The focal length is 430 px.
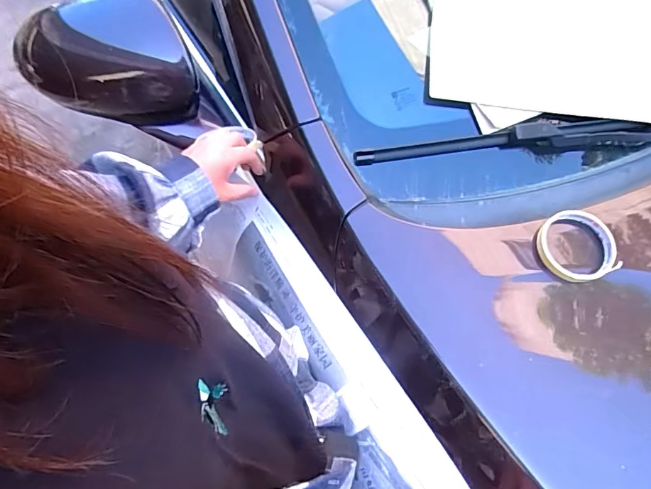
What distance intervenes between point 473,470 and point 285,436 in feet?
0.845

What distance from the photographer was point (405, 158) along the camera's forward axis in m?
0.568

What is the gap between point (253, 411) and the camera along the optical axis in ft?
0.950

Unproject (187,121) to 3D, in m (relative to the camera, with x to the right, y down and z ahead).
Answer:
(-0.211, -0.189, 0.676)

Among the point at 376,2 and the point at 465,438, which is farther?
the point at 376,2

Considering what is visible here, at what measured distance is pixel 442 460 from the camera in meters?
0.474

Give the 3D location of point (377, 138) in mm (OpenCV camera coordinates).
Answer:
(68, -138, 558)

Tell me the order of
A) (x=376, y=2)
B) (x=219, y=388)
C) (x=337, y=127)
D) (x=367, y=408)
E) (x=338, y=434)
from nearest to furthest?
(x=219, y=388) → (x=338, y=434) → (x=367, y=408) → (x=337, y=127) → (x=376, y=2)

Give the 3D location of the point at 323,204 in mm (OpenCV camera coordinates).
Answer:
(-2, -60, 642)

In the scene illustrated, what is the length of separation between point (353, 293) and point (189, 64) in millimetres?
405

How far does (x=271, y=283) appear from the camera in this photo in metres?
0.591

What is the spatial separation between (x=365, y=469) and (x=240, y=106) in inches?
20.44

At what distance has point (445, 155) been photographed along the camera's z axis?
1.874 ft

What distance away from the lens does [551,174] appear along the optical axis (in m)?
0.578

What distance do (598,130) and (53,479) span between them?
672 millimetres

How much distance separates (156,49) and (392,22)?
1.326 metres

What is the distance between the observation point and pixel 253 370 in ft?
0.957

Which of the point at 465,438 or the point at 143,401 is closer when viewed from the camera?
the point at 143,401

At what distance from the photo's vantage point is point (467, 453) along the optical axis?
464 millimetres

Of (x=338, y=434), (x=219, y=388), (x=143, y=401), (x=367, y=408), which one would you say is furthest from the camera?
(x=367, y=408)

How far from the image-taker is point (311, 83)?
560 mm

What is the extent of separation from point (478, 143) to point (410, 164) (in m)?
0.095

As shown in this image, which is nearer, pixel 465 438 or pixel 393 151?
pixel 465 438
